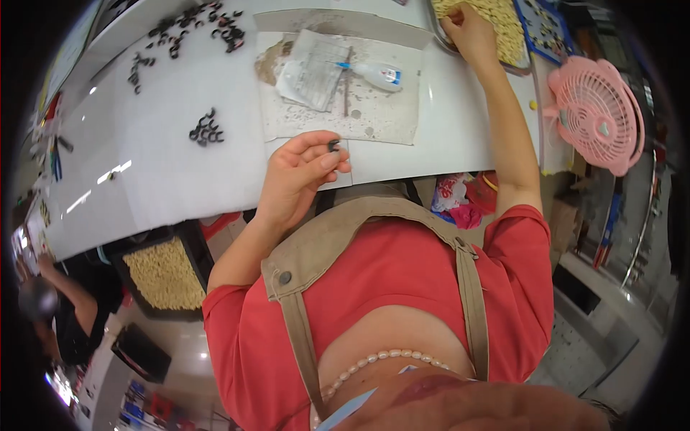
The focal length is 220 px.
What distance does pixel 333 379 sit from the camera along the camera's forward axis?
14.9 cm

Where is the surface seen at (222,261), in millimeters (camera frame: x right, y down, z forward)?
(-189, 57, 290)

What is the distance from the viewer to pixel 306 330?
0.547 ft

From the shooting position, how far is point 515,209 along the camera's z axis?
22.9 centimetres

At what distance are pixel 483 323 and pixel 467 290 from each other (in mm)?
36

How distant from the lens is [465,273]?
0.605ft

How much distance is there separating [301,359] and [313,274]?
3.05 inches

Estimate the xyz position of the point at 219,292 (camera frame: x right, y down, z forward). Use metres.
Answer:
(-0.185, 0.098, 0.266)

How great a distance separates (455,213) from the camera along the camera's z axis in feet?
2.133

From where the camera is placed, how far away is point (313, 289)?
0.619ft

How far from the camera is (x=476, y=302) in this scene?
16.2 cm

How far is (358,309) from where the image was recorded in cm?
18.6

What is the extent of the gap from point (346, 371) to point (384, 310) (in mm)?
68

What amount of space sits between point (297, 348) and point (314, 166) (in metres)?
0.169

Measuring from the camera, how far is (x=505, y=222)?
235mm

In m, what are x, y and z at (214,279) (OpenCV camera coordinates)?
(-0.214, 0.089, 0.296)

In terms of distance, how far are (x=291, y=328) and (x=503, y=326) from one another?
0.619 feet
